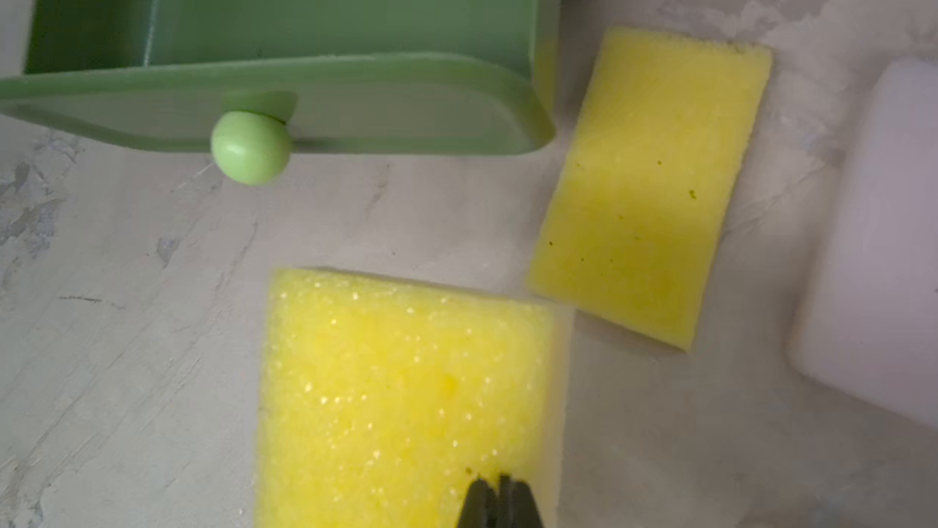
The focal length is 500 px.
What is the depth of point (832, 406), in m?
0.181
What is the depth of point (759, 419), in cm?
18.7
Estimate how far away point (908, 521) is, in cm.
16.7
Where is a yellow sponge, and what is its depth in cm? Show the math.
Pixel: (627, 242)
Edge pixels: (607, 318), (688, 39)
Size in the image = sqrt((688 - 607)^2 + (318 - 39)^2) = 291 px
Actual size ≈ 11.5 cm
Depth = focal length * actual size / size in the image = 500 * 11.5 / 291 = 19.8 cm
